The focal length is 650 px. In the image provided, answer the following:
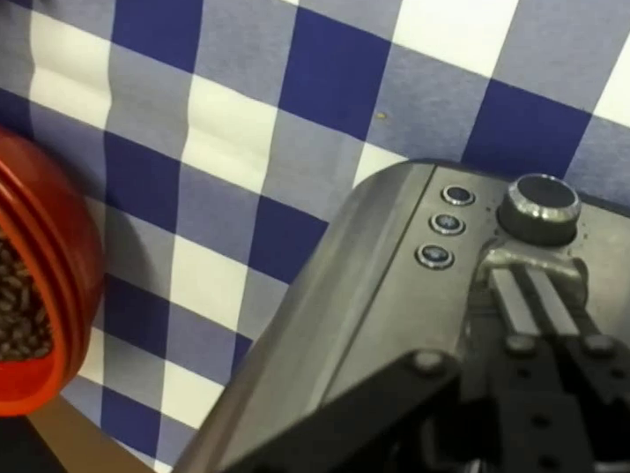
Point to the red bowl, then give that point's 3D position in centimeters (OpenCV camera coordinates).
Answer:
(63,234), at (-10.7, -0.1, 29.4)

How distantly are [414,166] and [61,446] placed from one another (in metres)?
0.68

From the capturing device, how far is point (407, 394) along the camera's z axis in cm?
11.0

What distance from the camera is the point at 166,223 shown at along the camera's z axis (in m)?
0.34

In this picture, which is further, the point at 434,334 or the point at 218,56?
the point at 218,56

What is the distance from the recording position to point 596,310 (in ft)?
0.60

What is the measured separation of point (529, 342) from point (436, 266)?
0.07 m

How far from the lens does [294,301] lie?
20.7 cm

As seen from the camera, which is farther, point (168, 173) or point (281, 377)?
point (168, 173)

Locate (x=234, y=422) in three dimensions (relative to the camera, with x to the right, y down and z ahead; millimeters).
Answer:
(-20, 47, 167)

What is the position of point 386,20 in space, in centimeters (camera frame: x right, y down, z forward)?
(2.8, -8.3, 24.7)

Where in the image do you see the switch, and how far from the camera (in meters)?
[542,256], 0.190 meters

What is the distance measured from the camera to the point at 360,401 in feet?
0.36

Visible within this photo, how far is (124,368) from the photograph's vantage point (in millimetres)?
400

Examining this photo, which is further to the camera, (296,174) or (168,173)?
(168,173)

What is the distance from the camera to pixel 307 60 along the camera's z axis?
0.878 feet

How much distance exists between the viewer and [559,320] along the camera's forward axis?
0.14 meters

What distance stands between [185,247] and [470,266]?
183 millimetres

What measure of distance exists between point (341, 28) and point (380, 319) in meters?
0.13

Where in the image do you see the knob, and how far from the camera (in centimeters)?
(538, 209), 20.2 centimeters
